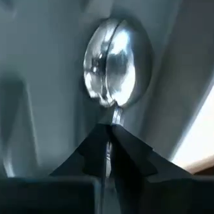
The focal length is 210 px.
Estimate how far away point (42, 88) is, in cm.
16.0
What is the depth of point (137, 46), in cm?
13.9
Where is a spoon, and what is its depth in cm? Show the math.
Location: (109, 69)
Opposite edges: (99, 102), (137, 25)
Size in pixels = sqrt((137 - 99)^2 + (102 - 25)^2) = 86 px
Physical size ≈ 6.0 cm
Depth = focal length * physical size / size in pixels = 210 * 6.0 / 86 = 14.7 cm
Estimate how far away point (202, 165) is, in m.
0.246
